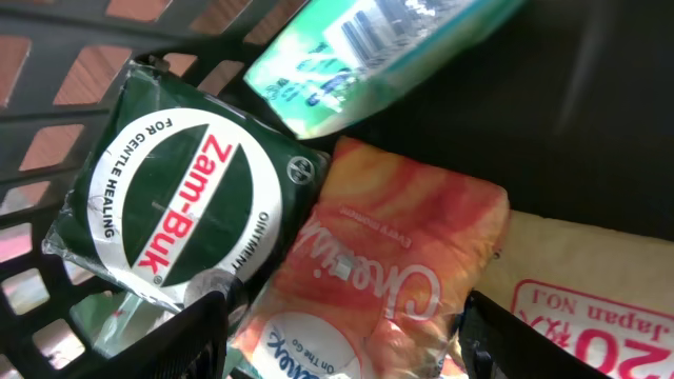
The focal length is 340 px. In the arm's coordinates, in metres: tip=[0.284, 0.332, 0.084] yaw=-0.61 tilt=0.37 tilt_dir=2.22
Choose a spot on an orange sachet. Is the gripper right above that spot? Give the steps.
Orange sachet: pixel (400, 262)
Spot straight below the gripper: (335, 310)
Error right in the picture ≈ 0.016 m
Error up in the picture ≈ 0.019 m
Picture right, in the arm's axes = (cos(yaw), sin(yaw)) = (cos(-0.61), sin(-0.61)) = (0.820, -0.573)
Picture up, in the arm's axes = (-sin(yaw), cos(yaw)) = (0.573, 0.820)
Move = error right × picture right + error up × picture up = 0.016 × (0.820, -0.573) + 0.019 × (0.573, 0.820) = (0.024, 0.006) m
Target = tip + move = (0.284, 0.332) + (0.024, 0.006) = (0.308, 0.338) m
Distance to move = √(0.024² + 0.006²) = 0.025 m
Lined up (within 0.02 m)? 0.025 ≥ 0.02, so no
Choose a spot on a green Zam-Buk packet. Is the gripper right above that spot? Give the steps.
Green Zam-Buk packet: pixel (180, 200)
Spot straight below the gripper: (335, 310)
Error right in the picture ≈ -0.047 m
Error up in the picture ≈ 0.027 m
Picture right, in the arm's axes = (cos(yaw), sin(yaw)) = (cos(-0.61), sin(-0.61)) = (0.820, -0.573)
Picture up, in the arm's axes = (-sin(yaw), cos(yaw)) = (0.573, 0.820)
Move = error right × picture right + error up × picture up = -0.047 × (0.820, -0.573) + 0.027 × (0.573, 0.820) = (-0.023, 0.049) m
Target = tip + move = (0.284, 0.332) + (-0.023, 0.049) = (0.261, 0.381) m
Distance to move = √((-0.023)² + 0.049²) = 0.054 m
Lined up (within 0.02 m)? 0.054 ≥ 0.02, so no
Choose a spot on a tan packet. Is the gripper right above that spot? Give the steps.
Tan packet: pixel (590, 284)
Spot straight below the gripper: (335, 310)
Error right in the picture ≈ 0.066 m
Error up in the picture ≈ 0.007 m
Picture right, in the arm's axes = (cos(yaw), sin(yaw)) = (cos(-0.61), sin(-0.61)) = (0.820, -0.573)
Picture up, in the arm's axes = (-sin(yaw), cos(yaw)) = (0.573, 0.820)
Move = error right × picture right + error up × picture up = 0.066 × (0.820, -0.573) + 0.007 × (0.573, 0.820) = (0.058, -0.032) m
Target = tip + move = (0.284, 0.332) + (0.058, -0.032) = (0.342, 0.300) m
Distance to move = √(0.058² + (-0.032)²) = 0.066 m
Lined up (within 0.02 m)? 0.066 ≥ 0.02, so no
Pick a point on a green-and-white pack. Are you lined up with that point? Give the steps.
Green-and-white pack: pixel (368, 53)
Spot straight below the gripper: (335, 310)
Error right in the picture ≈ 0.002 m
Error up in the picture ≈ 0.067 m
Picture right, in the arm's axes = (cos(yaw), sin(yaw)) = (cos(-0.61), sin(-0.61)) = (0.820, -0.573)
Picture up, in the arm's axes = (-sin(yaw), cos(yaw)) = (0.573, 0.820)
Move = error right × picture right + error up × picture up = 0.002 × (0.820, -0.573) + 0.067 × (0.573, 0.820) = (0.040, 0.054) m
Target = tip + move = (0.284, 0.332) + (0.040, 0.054) = (0.324, 0.386) m
Distance to move = √(0.040² + 0.054²) = 0.067 m
Lined up (within 0.02 m)? 0.067 ≥ 0.02, so no
